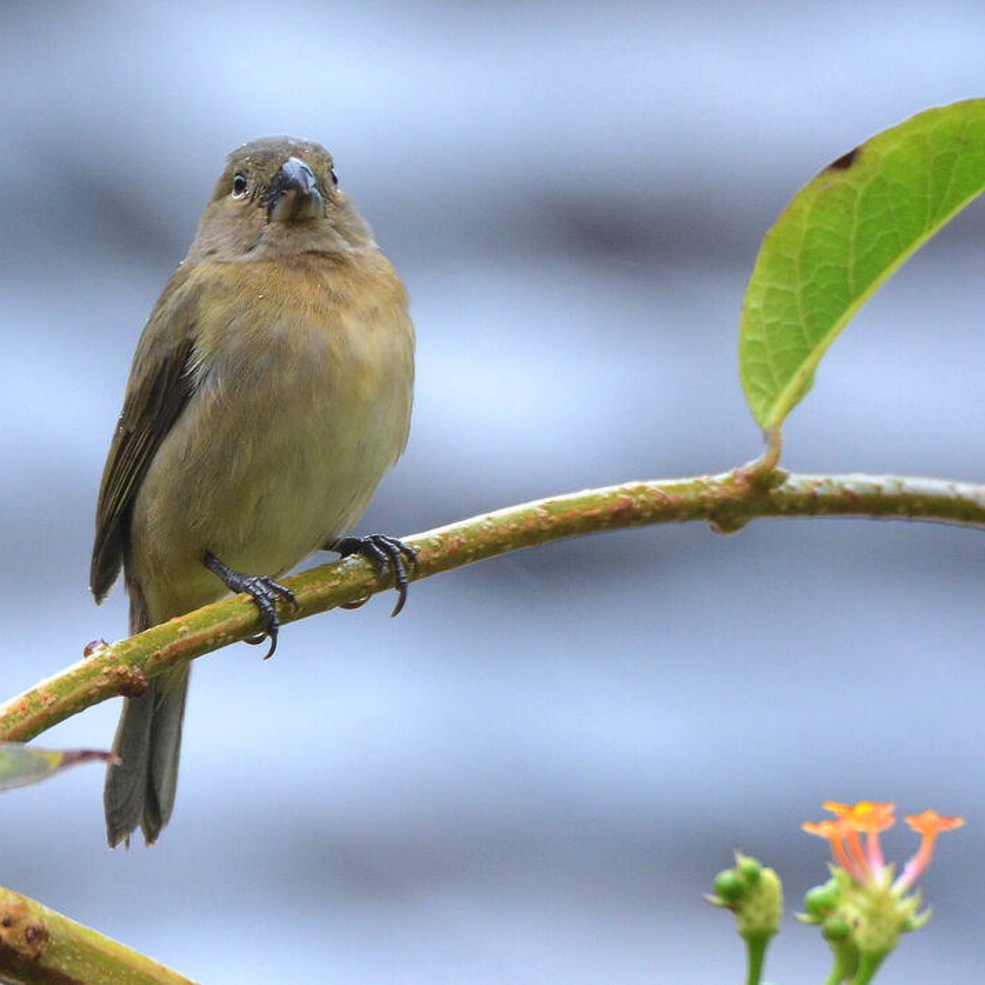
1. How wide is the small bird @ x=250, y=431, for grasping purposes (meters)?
Approximately 0.039 meters.
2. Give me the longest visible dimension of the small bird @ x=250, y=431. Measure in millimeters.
Approximately 104 millimeters.
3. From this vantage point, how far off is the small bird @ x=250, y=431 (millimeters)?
Approximately 317 millimeters.
